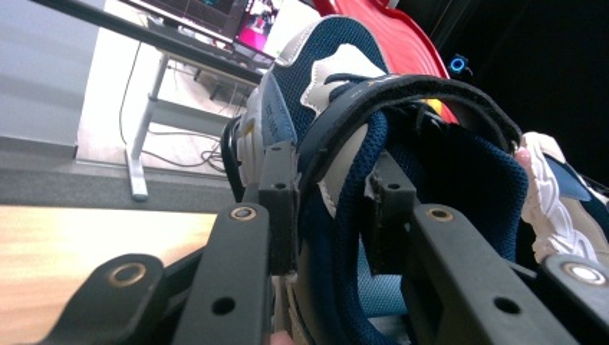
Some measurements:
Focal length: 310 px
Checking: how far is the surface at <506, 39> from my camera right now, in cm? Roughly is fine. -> roughly 136 cm
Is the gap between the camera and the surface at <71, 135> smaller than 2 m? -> yes
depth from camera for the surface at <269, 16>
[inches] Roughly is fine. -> roughly 68 in
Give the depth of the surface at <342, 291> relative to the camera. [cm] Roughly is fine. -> roughly 9 cm
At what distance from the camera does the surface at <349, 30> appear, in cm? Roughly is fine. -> roughly 18 cm
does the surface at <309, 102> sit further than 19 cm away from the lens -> no
